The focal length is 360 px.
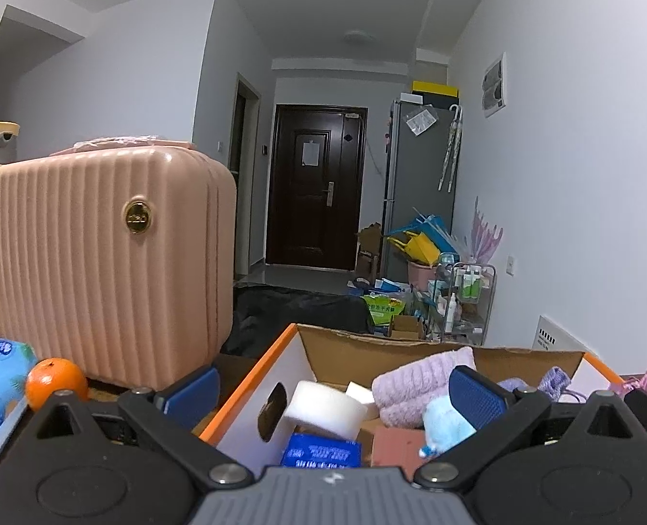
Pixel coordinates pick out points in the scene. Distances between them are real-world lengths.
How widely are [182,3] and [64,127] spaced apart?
56.87 inches

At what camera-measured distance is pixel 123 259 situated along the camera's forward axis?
10.69 inches

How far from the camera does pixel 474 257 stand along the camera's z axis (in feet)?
6.778

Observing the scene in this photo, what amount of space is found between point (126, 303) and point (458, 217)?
2.601 metres

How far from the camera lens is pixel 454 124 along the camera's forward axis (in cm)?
258.4

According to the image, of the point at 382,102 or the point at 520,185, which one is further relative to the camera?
the point at 382,102

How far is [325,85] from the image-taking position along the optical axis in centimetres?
422.0

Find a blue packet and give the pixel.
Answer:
[319, 452]

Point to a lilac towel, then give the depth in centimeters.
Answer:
[416, 384], 26.7 centimeters

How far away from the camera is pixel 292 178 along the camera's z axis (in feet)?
14.833

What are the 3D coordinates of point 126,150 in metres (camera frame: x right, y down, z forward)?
(-0.165, -0.095, 0.260)

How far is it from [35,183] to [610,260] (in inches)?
49.68

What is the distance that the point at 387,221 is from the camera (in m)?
2.809

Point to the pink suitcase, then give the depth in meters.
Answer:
(105, 267), 0.274 meters

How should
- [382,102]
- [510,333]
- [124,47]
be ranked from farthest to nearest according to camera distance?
[382,102], [124,47], [510,333]

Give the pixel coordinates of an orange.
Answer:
(56, 383)

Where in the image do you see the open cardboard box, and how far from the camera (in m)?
(260,383), 0.249 m

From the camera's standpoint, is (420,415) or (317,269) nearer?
(420,415)

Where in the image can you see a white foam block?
(325, 406)

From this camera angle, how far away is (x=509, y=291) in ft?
5.133

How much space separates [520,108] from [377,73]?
2.929 meters

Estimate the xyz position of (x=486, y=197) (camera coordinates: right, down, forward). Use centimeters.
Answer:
(97.9, -40.1, 200.1)

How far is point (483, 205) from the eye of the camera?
6.735 feet
